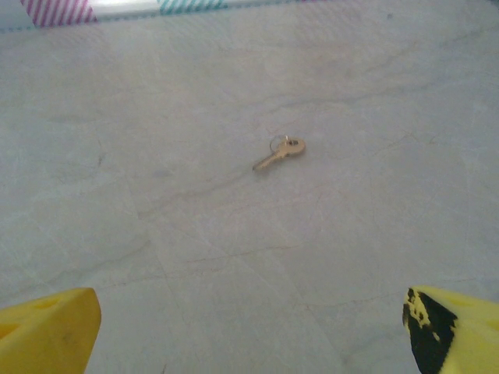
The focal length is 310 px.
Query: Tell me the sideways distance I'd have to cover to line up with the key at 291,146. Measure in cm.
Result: Right 3.0 cm
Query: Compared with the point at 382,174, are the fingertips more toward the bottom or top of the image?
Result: Bottom
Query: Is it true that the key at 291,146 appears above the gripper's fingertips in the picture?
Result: Yes
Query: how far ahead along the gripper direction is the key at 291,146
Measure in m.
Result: 0.141 m
